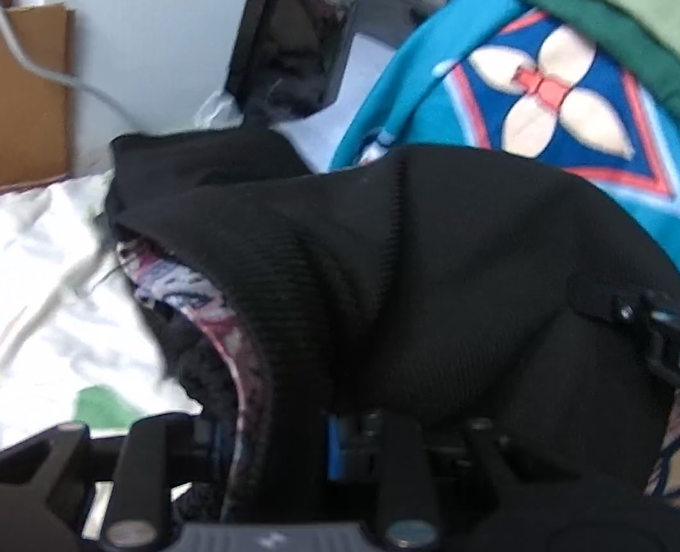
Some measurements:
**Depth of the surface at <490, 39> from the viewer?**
13.1 in

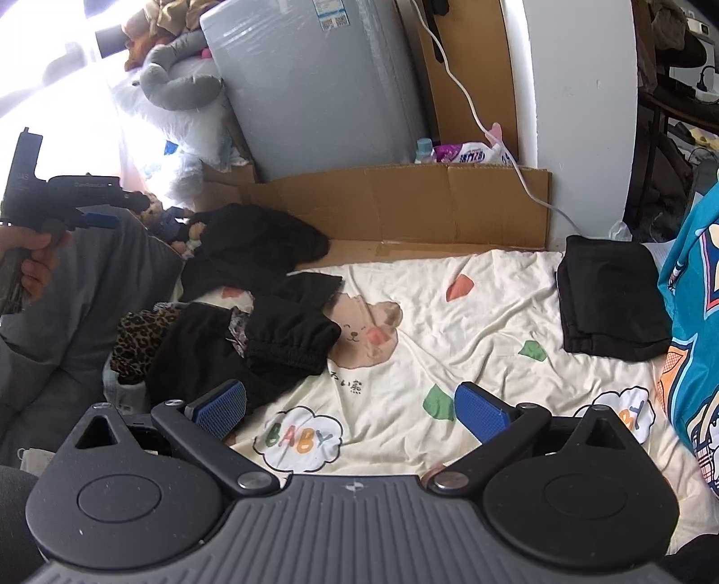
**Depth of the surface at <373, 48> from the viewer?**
23.4 in

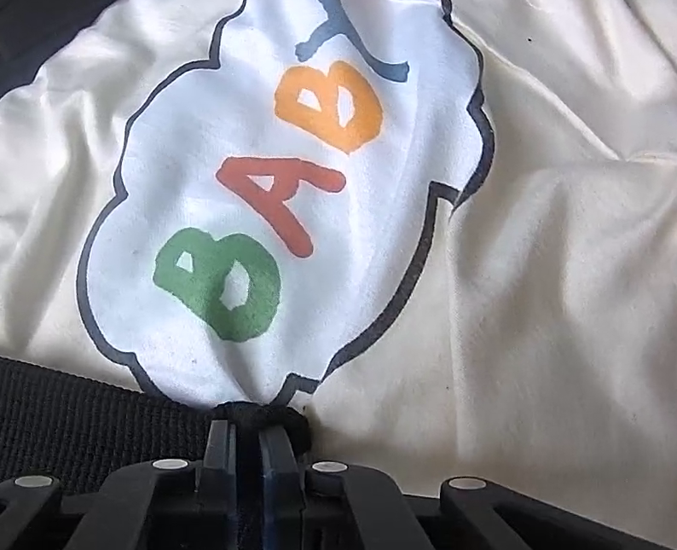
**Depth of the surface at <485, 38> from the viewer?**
7.8 in

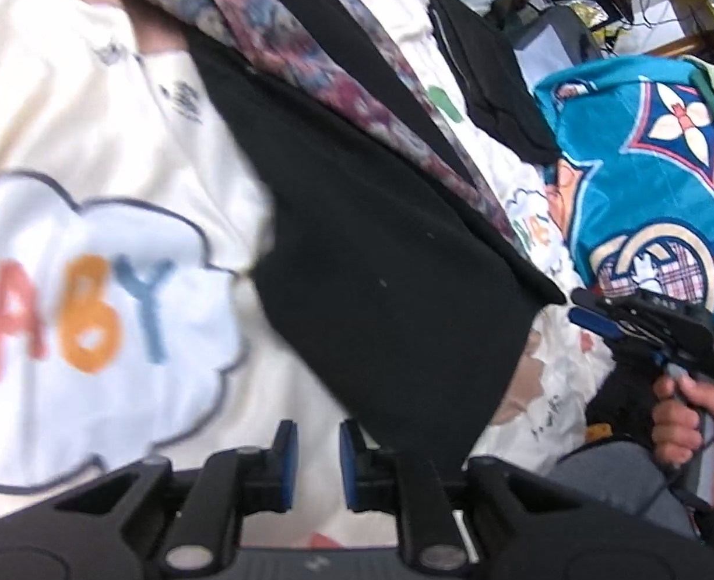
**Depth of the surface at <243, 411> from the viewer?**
7.4 in

